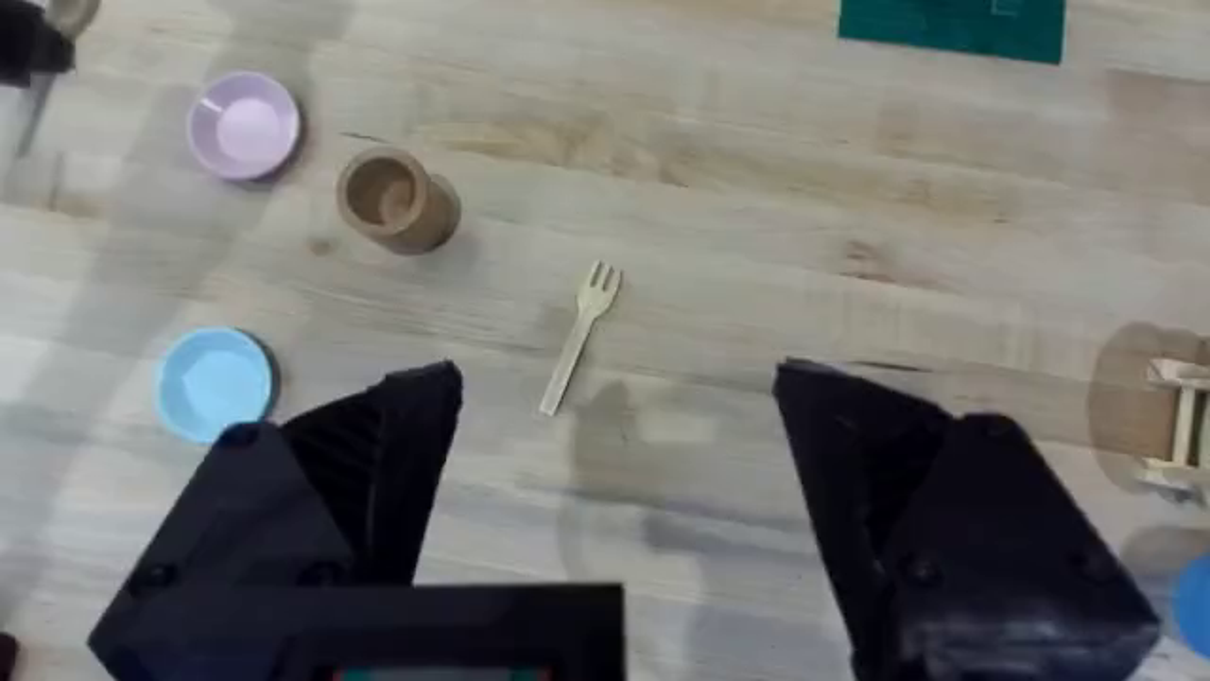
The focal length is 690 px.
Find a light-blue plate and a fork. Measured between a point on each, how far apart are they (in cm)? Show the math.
Light-blue plate: at (216, 369), depth ~ 47.7 cm
Fork: at (598, 290), depth ~ 48.1 cm
Gap in the image plane ~ 26.9 cm
Depth gap = 48.1 - 47.7 = 0.4 cm
Total distance = sqrt(gap in the image plane**2 + depth gap**2) = sqrt(26.9**2 + 0.4**2) = 26.9 cm
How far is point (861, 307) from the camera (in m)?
0.481
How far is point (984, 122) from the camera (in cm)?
49.4
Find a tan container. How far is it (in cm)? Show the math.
Location: (397, 201)
Edges: (346, 167), (448, 235)
Size in pixels = sqrt((448 - 346)**2 + (235 - 167)**2) = 123 px
True size ~ 7.7 cm
Distance from the camera = focal length * true size / size in pixels = 690 * 7.7 / 123 = 43.2 cm
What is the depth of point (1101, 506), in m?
0.465
